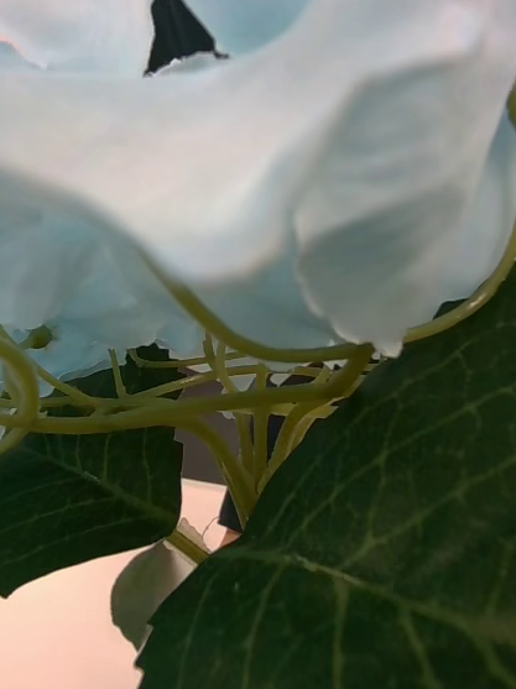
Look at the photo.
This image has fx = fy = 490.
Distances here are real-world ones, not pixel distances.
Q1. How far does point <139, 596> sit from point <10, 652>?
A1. Just about 6.0 inches.

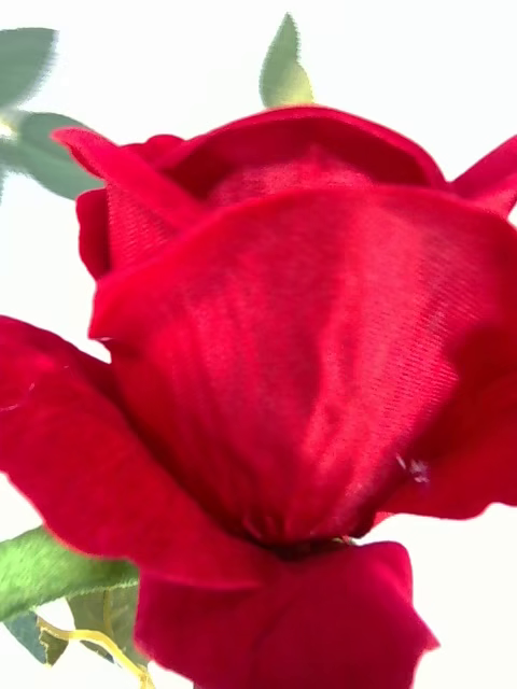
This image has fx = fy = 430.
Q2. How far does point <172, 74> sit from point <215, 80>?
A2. Just about 1.0 inches.

